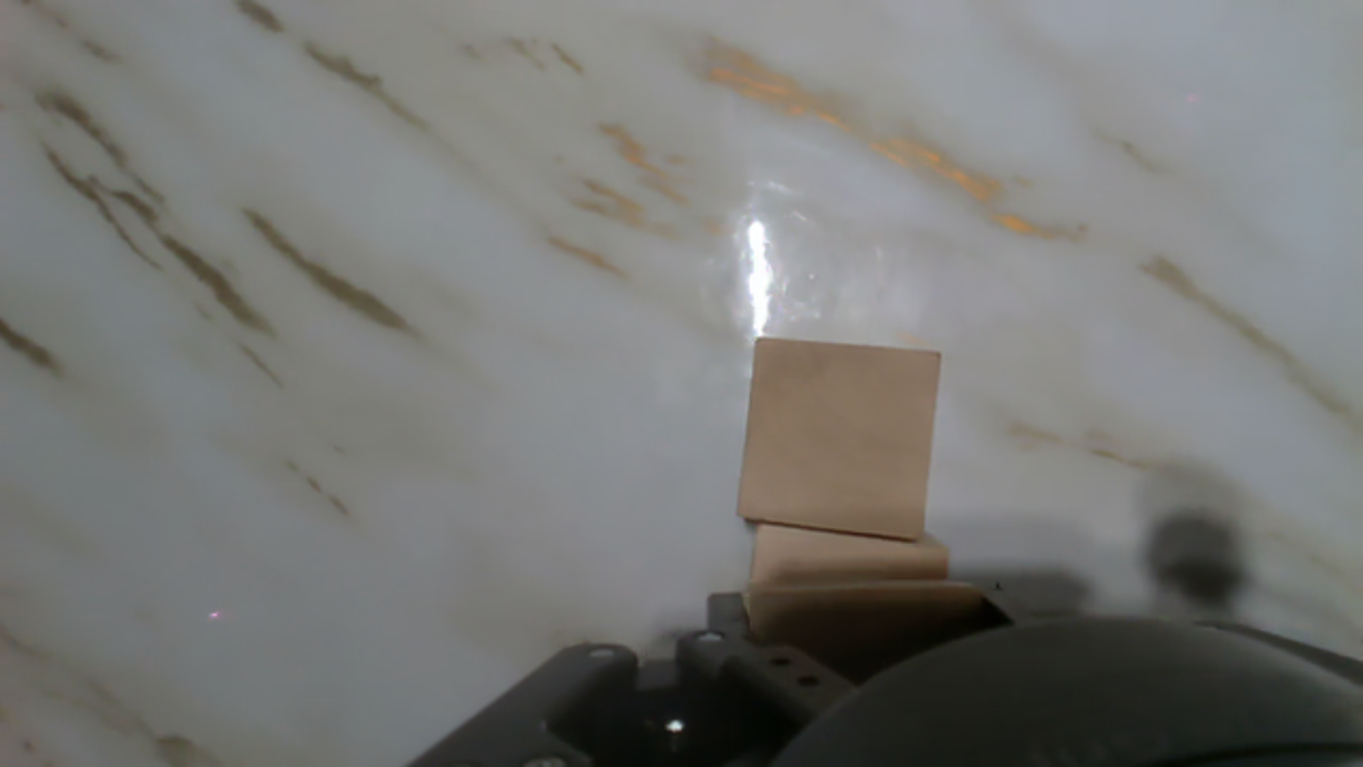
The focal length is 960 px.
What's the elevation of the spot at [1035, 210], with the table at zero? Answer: 0.0cm.
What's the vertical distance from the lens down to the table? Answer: 30.2cm.
